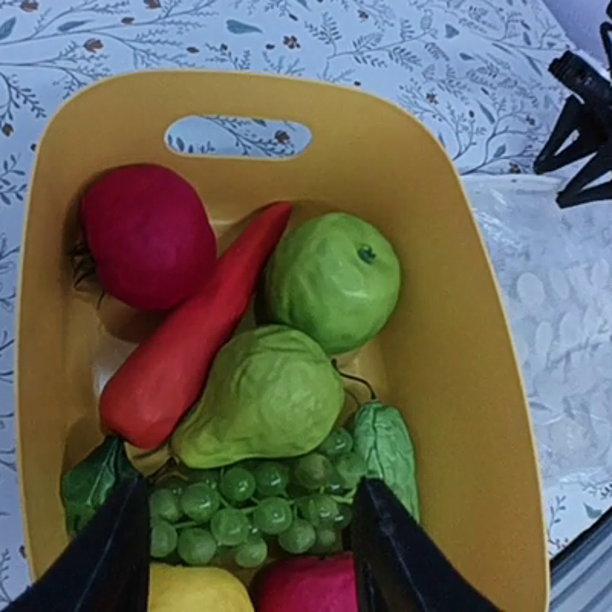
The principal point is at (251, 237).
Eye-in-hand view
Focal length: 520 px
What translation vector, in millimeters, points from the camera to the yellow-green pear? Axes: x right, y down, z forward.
(4, 72, 227)
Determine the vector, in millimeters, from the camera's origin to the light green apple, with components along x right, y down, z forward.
(42, 21, 262)
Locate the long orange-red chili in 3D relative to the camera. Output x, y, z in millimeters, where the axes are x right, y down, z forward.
(-29, 50, 261)
